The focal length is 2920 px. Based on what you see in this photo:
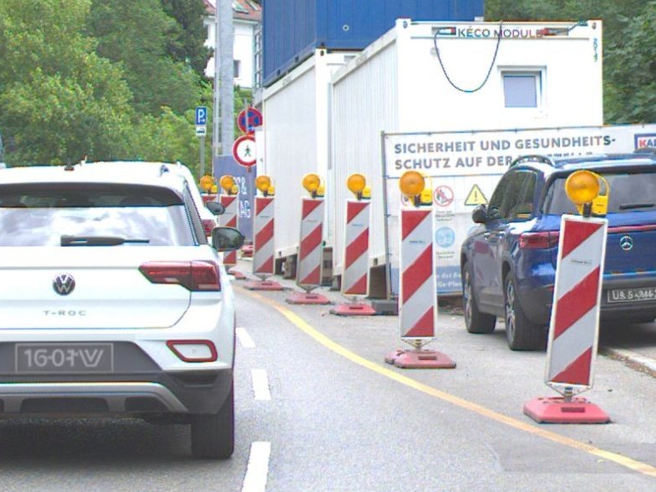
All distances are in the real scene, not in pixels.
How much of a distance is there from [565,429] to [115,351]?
12.8 feet

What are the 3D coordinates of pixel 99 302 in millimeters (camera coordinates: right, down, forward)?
(-1126, 276, 14405)

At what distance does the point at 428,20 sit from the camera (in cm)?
3404

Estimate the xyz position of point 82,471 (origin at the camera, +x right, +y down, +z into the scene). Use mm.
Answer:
(-1278, 1161, 15226)

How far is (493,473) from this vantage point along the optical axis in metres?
14.9

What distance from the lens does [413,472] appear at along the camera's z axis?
14765mm

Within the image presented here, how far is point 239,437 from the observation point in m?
14.9

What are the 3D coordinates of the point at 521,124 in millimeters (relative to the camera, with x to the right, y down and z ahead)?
(2266, -1414, 34108)

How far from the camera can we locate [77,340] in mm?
14297

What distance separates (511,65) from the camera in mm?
34131

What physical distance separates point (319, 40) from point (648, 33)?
5.53m

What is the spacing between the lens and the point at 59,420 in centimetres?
1455

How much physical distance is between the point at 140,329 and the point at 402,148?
21.4 m

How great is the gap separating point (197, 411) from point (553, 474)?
1.87 meters

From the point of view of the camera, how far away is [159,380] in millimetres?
14480

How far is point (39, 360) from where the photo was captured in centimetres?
1439
